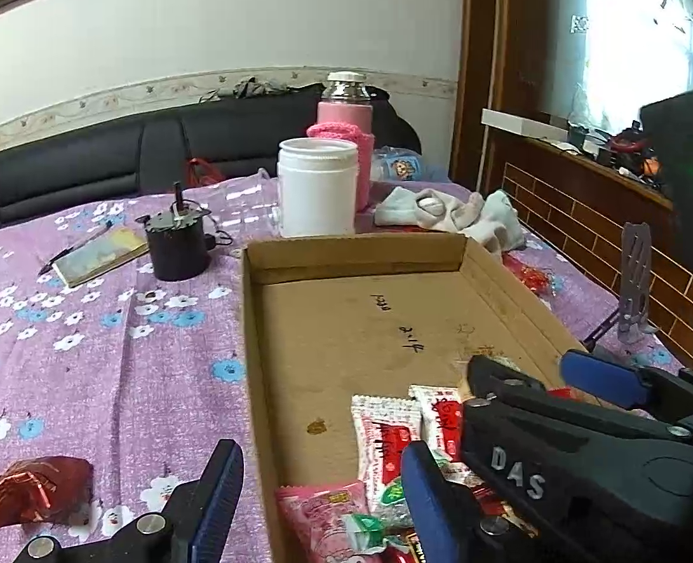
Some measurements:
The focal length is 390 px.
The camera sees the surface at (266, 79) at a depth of 1456 mm.
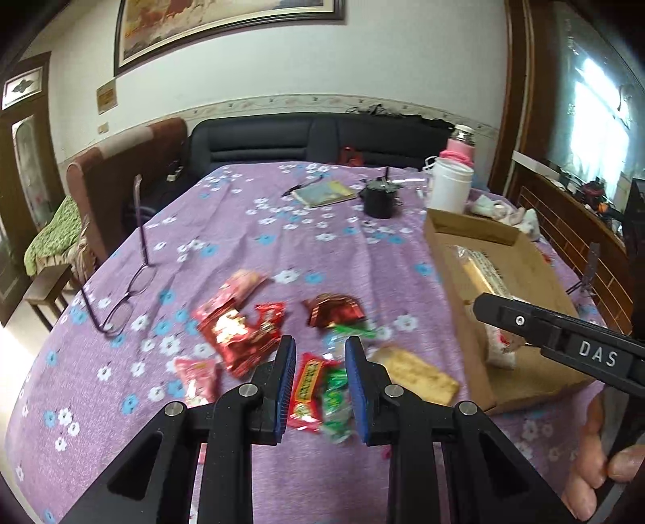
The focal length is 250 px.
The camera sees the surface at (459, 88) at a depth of 1114 mm.
